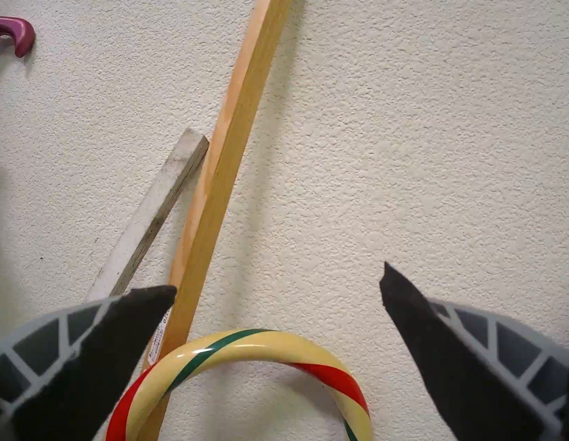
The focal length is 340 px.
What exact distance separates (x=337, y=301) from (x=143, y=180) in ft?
0.669

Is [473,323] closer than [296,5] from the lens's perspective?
Yes

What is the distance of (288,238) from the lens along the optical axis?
0.904 feet

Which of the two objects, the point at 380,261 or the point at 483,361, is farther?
the point at 380,261

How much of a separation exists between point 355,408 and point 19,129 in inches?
17.64

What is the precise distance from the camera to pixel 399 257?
0.835ft

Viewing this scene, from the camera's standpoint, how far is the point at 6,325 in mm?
374

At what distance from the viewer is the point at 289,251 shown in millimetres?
276

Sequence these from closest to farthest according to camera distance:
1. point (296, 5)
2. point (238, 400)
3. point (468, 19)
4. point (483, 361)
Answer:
1. point (483, 361)
2. point (468, 19)
3. point (296, 5)
4. point (238, 400)

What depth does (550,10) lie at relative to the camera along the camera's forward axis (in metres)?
0.212

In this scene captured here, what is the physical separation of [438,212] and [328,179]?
86 mm

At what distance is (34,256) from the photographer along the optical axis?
350mm

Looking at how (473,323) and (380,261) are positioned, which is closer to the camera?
(473,323)

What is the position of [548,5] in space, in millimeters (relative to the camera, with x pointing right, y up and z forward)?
(203, 161, 212)

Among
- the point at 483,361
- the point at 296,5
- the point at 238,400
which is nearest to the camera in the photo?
the point at 483,361

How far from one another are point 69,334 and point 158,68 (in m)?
0.288

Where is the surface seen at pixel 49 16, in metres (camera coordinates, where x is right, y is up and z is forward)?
(-0.272, 0.234, 0.333)

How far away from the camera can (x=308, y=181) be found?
26.9 cm

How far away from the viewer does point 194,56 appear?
28.8 cm

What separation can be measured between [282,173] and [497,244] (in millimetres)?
170

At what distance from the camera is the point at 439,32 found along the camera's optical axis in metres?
0.236

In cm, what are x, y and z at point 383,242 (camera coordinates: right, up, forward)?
(7.5, -1.7, 25.7)

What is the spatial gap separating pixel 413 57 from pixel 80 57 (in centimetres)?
32.8
